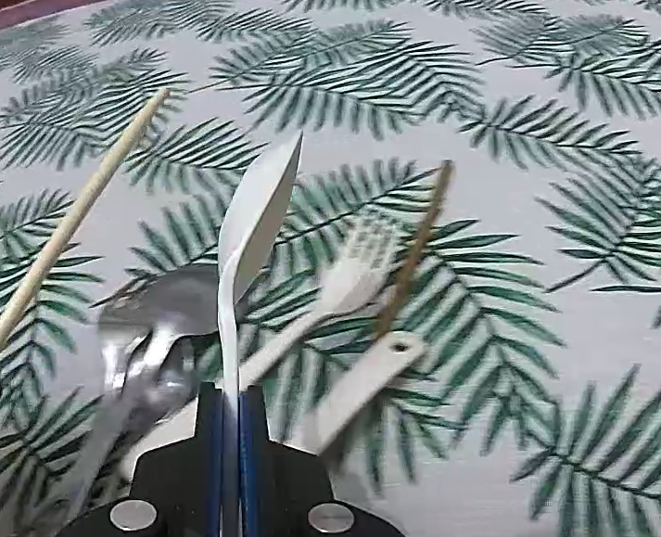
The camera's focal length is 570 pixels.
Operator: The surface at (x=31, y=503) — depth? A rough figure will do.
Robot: roughly 190 mm
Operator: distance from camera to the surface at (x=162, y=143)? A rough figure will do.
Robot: roughly 360 mm
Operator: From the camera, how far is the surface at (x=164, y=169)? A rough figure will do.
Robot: roughly 337 mm
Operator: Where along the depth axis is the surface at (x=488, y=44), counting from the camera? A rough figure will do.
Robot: roughly 402 mm
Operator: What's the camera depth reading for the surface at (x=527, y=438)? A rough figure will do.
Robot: roughly 193 mm
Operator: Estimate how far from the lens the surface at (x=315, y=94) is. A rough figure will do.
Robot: roughly 378 mm
